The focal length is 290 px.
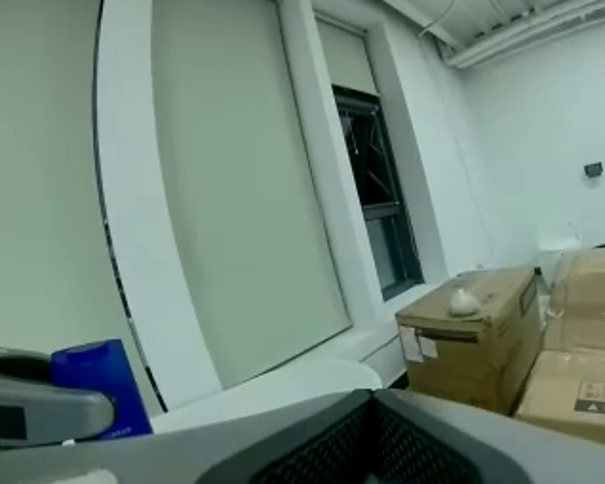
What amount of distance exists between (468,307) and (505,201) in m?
2.11

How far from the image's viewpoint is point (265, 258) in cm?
132.1

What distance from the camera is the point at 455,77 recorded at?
2.38m

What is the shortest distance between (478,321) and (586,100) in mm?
2548

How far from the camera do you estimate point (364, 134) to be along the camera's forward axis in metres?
2.05

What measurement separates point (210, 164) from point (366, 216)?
1028 millimetres

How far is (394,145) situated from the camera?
76.76 inches

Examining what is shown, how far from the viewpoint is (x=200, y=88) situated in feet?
4.08

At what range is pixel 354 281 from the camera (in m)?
1.43

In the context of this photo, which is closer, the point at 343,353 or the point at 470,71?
the point at 343,353

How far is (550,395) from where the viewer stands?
0.45 meters

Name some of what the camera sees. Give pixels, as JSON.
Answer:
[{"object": "bottle", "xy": [96, 385]}]

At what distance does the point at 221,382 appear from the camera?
1.14 metres

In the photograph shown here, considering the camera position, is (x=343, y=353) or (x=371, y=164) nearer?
(x=343, y=353)

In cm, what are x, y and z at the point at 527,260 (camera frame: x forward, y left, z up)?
(226.8, -221.0, -17.4)

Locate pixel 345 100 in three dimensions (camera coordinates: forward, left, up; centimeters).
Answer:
(181.5, -25.5, 95.7)

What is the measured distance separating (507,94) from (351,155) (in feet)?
5.97

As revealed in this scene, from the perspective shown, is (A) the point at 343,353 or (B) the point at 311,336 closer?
(A) the point at 343,353
